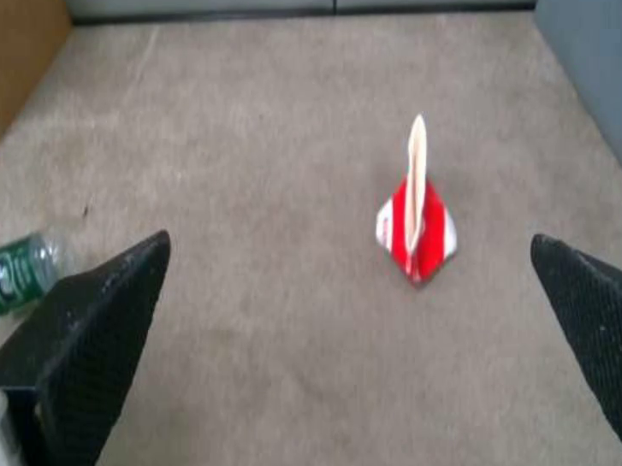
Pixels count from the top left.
Tell me which of point (x=22, y=25) and point (x=8, y=301) is more distant from the lens.
point (x=22, y=25)
Who's closer to the camera, point (x=129, y=8) or the green label at (x=4, y=274)?
green label at (x=4, y=274)
By how much does the camera's distance to point (x=221, y=100) exceed its distance to point (x=291, y=163)? In cm, please.
9.3
Point (x=465, y=308) and point (x=397, y=54): which is further from the camera?
point (x=397, y=54)
What is the true 3D distance from point (x=465, y=308) to the green label at (x=4, y=274)? In cm, please.
48.0
